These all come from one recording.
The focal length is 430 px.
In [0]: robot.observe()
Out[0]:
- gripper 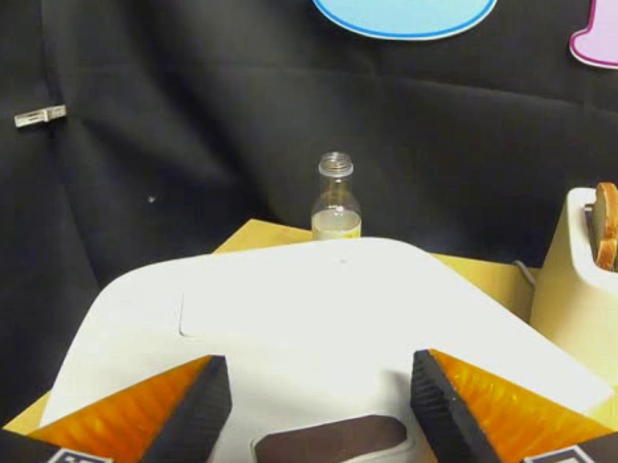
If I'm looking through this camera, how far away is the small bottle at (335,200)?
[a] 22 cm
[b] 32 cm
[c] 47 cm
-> [c]
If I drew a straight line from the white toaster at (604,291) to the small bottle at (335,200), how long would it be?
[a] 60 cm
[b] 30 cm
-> [b]
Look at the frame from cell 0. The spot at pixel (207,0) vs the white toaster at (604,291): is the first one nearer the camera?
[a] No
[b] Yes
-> [a]
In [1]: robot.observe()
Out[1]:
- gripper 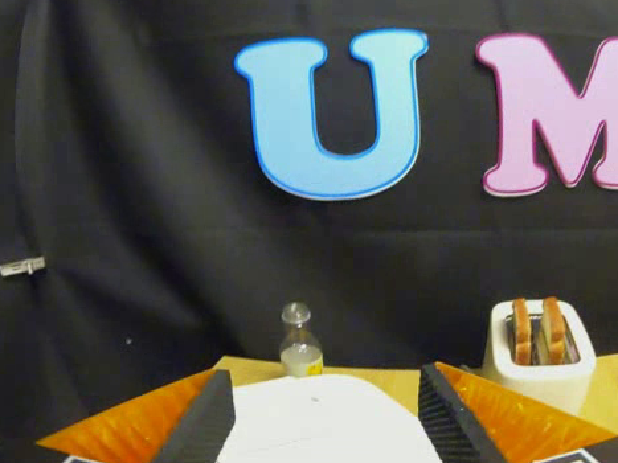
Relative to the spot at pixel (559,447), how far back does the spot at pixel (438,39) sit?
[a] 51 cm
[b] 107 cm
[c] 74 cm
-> [a]
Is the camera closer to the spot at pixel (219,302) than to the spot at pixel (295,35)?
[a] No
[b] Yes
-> [a]
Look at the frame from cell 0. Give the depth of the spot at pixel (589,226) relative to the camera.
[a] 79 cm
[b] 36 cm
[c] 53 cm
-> [b]
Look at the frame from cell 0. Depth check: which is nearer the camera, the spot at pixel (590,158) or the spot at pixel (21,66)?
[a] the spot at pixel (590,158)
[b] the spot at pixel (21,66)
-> [a]
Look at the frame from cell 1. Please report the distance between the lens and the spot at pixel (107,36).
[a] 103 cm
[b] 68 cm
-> [b]
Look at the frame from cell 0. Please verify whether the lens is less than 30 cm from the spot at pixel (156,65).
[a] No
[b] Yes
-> [a]
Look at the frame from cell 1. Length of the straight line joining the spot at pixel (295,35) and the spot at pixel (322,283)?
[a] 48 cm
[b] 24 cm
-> [a]
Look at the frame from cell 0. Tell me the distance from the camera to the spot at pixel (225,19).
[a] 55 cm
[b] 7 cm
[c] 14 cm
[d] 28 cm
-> [a]
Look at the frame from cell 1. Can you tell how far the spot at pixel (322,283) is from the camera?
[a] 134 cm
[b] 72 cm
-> [b]
